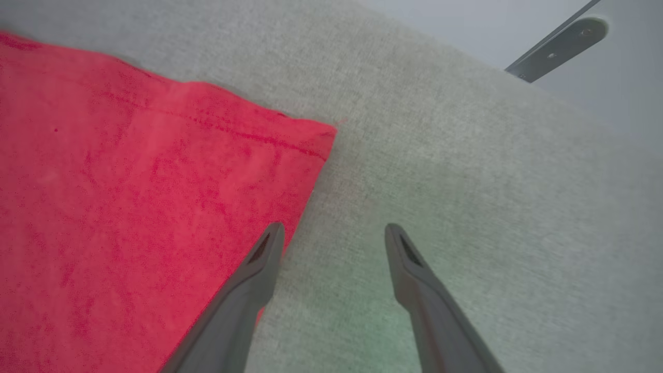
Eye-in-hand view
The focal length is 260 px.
From the lens, the spot at pixel column 585, row 352 is about 150 millimeters away.
Going straight from the spot at pixel column 517, row 264 to the spot at pixel column 245, row 59 covers 199 millimeters.
The distance between the lens and the spot at pixel column 245, row 59 is 148 millimeters.
Relative to the camera, the spot at pixel column 267, row 200 sits at a depth of 133 millimeters.
